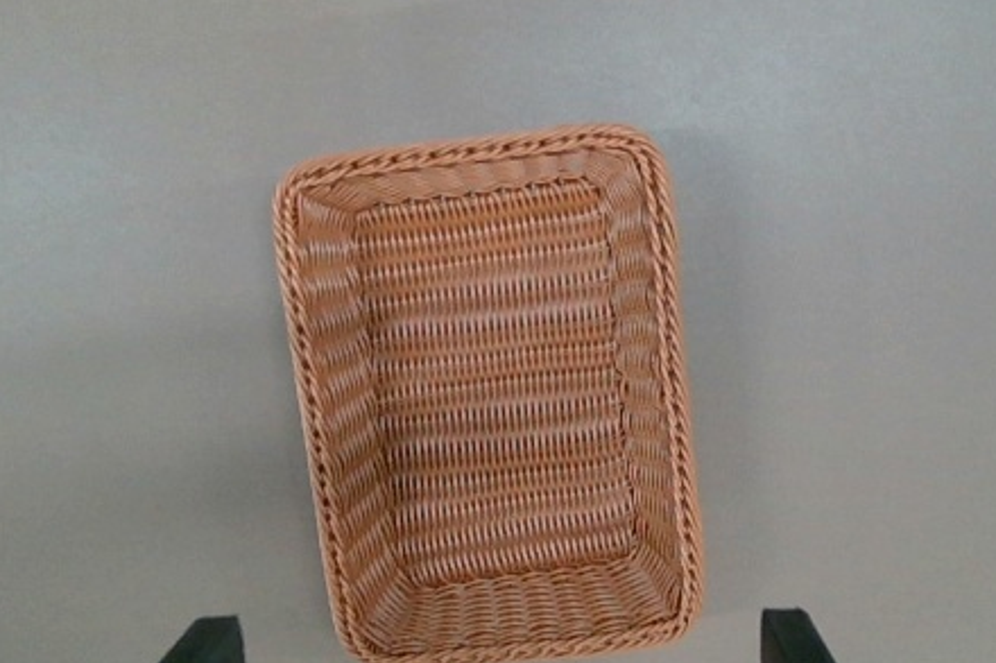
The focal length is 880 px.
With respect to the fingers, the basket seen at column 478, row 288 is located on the left.
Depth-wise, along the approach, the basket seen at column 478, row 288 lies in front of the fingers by 0.439 meters.
